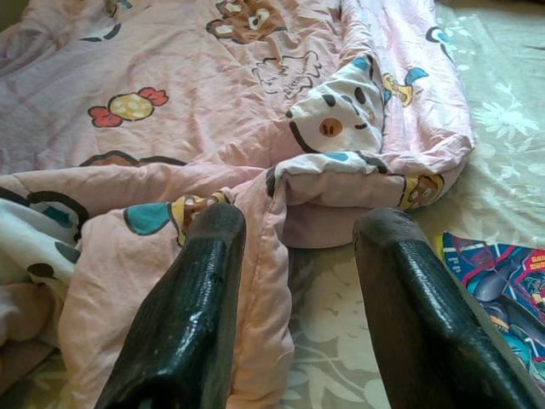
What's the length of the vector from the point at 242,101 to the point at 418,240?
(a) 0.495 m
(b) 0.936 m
a
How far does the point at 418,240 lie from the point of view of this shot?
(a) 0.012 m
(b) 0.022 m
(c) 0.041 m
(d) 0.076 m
d
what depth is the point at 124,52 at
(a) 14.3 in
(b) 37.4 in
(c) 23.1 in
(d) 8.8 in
c
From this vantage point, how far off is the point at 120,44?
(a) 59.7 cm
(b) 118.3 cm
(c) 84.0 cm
a
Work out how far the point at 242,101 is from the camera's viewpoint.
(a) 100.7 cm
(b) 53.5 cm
b
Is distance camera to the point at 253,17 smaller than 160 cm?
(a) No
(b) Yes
b
